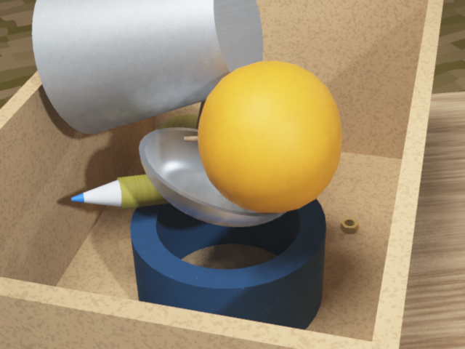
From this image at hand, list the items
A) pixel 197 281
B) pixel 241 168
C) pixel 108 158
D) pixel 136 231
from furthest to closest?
pixel 108 158 > pixel 136 231 > pixel 197 281 > pixel 241 168

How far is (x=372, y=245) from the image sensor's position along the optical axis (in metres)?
0.48

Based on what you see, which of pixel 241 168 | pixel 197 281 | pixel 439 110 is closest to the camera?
pixel 241 168

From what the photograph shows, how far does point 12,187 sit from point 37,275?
0.06m

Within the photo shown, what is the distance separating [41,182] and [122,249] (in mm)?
80

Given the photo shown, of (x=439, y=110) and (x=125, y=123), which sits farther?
(x=439, y=110)

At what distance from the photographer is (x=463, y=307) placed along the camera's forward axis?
44.2 centimetres

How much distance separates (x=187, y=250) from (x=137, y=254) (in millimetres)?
70

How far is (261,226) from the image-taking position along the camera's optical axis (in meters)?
0.47

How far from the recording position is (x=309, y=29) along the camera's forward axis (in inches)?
20.34

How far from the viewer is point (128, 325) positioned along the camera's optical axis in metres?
0.28

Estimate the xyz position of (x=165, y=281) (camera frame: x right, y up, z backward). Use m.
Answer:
(-0.033, -0.052, -0.395)

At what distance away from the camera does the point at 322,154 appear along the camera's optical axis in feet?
1.13

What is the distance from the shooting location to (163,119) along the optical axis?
0.59 m

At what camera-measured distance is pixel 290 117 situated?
337mm

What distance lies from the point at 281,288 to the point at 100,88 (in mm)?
131

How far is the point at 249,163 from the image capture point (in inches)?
13.36

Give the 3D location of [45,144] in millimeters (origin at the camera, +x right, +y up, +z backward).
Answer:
(-98, 16, -423)

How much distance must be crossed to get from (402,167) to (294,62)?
20.5 cm

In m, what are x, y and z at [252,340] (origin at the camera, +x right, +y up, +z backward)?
(0.007, -0.054, -0.265)

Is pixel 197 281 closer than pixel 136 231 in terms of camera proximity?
Yes

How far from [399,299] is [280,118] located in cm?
9.5

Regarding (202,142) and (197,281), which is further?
(197,281)
